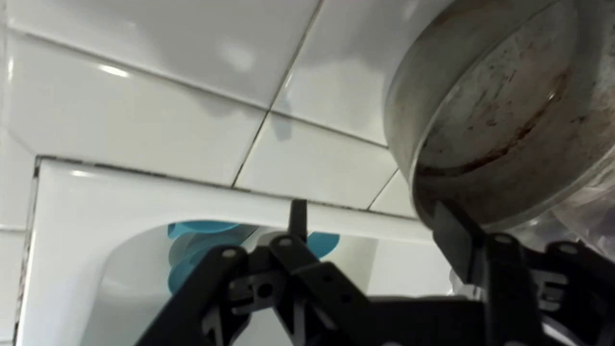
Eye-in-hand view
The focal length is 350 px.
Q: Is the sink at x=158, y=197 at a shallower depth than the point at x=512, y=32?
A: no
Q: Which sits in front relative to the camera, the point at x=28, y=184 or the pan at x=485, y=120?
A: the point at x=28, y=184
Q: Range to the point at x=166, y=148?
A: 188 millimeters
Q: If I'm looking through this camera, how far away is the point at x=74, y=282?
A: 228 millimeters
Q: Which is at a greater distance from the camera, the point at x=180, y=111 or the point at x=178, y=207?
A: the point at x=178, y=207
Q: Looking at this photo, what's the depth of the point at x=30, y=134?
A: 161 millimeters
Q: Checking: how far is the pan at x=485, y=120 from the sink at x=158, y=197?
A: 225 millimeters
